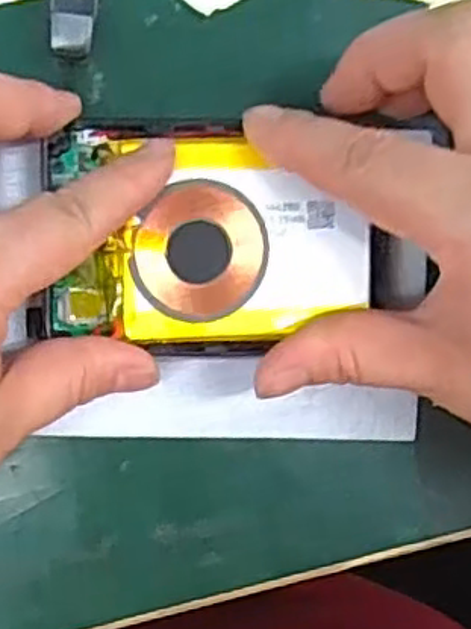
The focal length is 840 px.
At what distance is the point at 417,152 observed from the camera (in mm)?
231

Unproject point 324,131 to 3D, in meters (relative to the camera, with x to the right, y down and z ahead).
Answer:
(0.024, -0.049, 0.243)

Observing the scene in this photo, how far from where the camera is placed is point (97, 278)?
0.263 metres

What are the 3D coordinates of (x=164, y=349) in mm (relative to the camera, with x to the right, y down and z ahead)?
(-22, 11, 263)

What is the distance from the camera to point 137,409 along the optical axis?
0.274 m

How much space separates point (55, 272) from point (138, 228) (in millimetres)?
42

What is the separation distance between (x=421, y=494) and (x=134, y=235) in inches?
5.10

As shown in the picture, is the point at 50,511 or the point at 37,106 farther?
the point at 50,511

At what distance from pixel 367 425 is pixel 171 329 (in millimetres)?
76

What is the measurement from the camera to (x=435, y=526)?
0.942 ft

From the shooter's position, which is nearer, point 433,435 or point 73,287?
point 73,287

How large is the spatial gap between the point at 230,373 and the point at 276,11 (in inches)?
4.50

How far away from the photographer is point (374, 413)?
0.939 ft

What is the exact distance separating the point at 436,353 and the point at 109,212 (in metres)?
0.098

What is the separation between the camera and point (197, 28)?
0.280 metres

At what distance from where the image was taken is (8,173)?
266mm

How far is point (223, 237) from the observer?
0.861 ft

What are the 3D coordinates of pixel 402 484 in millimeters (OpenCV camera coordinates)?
(56, 58, 288)

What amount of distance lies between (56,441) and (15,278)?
0.075m

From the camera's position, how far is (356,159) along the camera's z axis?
234 millimetres
